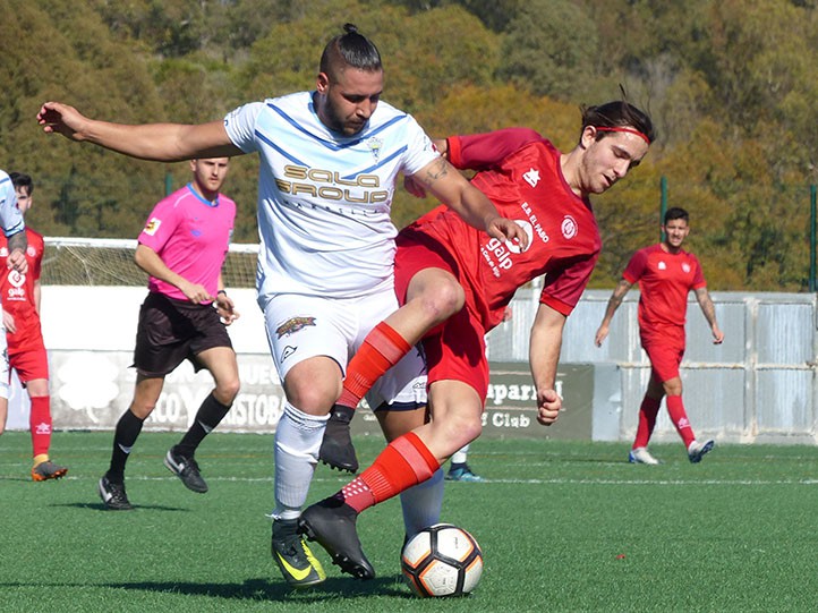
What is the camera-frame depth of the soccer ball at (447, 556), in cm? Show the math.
Edges: (400, 561), (483, 561)
Actual size parallel to the image plane ≈ 30.3 cm
Size in the image = 483 - 400 = 83 px
Focal length ≈ 3070 px
Depth = focal length * actual size / size in the image = 3070 * 30.3 / 83 = 1120.7 cm
